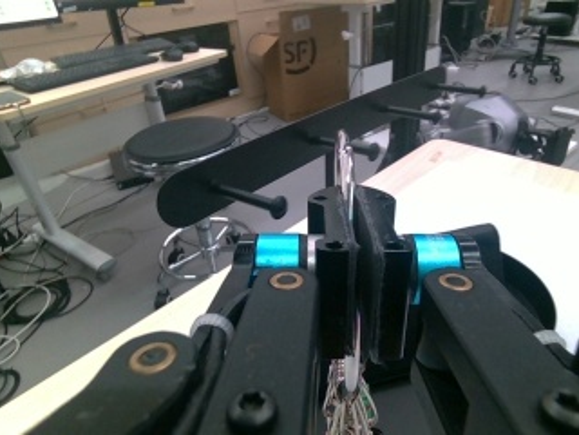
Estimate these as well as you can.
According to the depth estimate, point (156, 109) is 1.73 m from the camera.
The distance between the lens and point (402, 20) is 1.19 m.
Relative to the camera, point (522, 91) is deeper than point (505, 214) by 2.28 m.
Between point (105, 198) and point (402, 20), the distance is 1.54 m.
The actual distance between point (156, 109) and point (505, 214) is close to 1.59 m.
